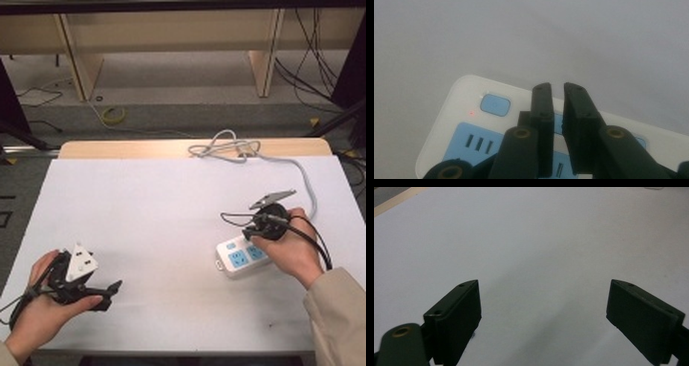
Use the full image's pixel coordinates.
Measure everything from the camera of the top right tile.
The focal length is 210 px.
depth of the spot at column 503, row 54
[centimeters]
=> Approximately 17.9 centimeters.
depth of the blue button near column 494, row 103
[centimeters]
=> Approximately 13.2 centimeters.
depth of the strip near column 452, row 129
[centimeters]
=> Approximately 12.8 centimeters.
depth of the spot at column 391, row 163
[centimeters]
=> Approximately 15.1 centimeters.
